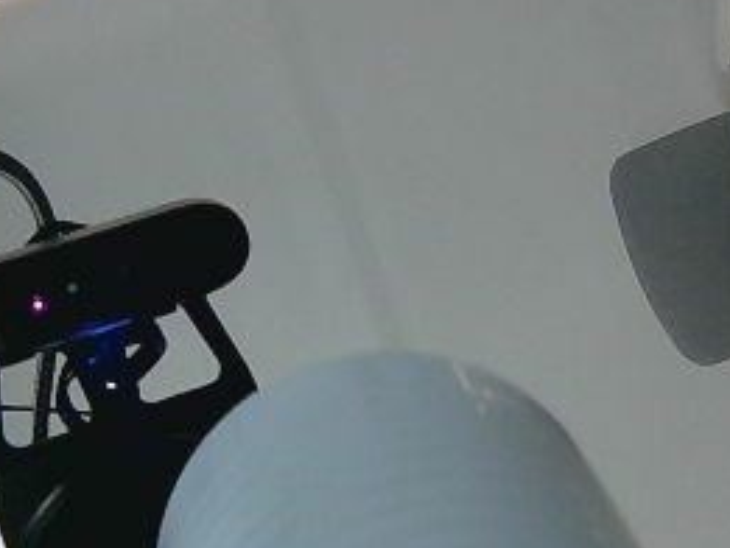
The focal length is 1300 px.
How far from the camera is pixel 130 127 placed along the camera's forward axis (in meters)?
2.309

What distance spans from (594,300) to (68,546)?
80.69 inches

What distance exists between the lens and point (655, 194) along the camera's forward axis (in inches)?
86.13

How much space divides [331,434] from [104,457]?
0.130 m

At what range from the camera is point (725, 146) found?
218.6cm

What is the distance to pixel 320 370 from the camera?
186 mm

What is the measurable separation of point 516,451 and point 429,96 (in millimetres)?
2140

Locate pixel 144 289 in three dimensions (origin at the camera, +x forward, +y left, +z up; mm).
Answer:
(306, 52, -4)

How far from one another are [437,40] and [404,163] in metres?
0.218

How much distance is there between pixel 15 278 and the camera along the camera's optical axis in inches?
11.83

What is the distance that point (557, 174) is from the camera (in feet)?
7.442

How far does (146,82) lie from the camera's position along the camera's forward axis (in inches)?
90.62

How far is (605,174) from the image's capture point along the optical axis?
225.3cm

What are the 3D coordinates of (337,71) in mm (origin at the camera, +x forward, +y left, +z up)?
(2281, 49, 352)

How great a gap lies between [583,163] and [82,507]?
2.045 meters

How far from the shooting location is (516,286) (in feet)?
7.494

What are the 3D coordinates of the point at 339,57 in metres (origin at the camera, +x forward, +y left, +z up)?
(2.279, 0.044, 0.376)

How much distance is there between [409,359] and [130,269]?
13.7 cm
